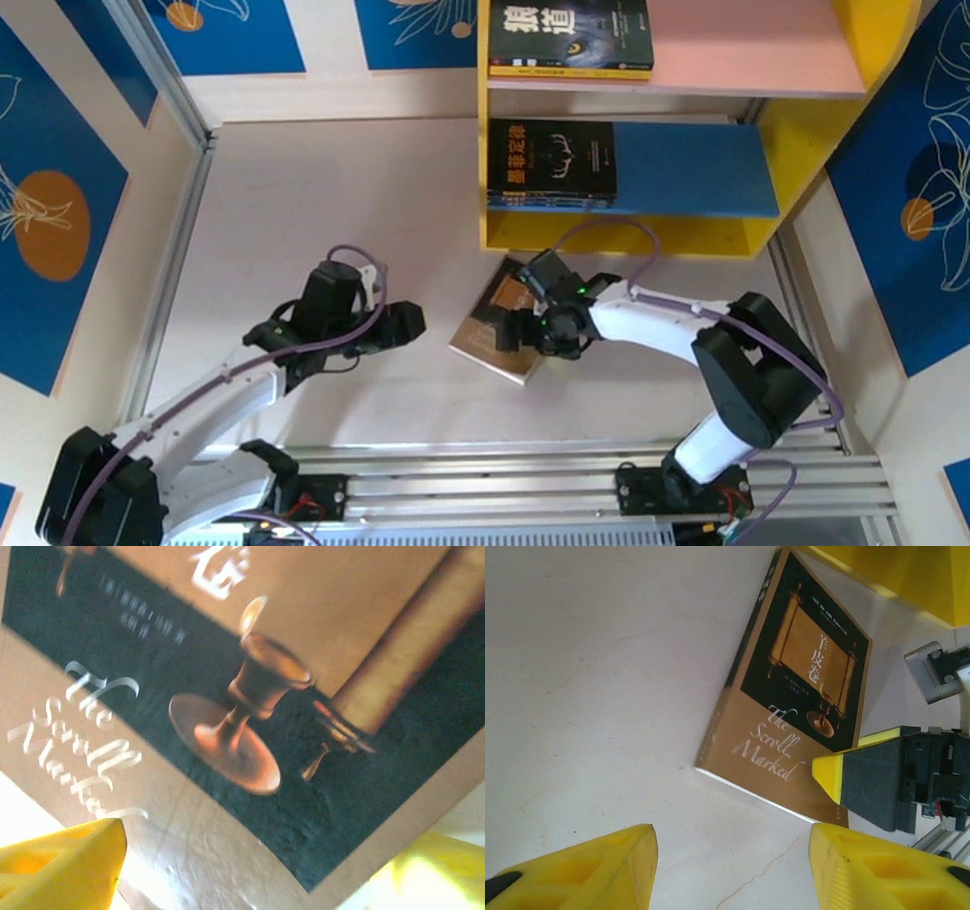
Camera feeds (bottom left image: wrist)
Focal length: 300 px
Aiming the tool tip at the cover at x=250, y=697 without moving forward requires 0.0 in right and 1.7 in up.
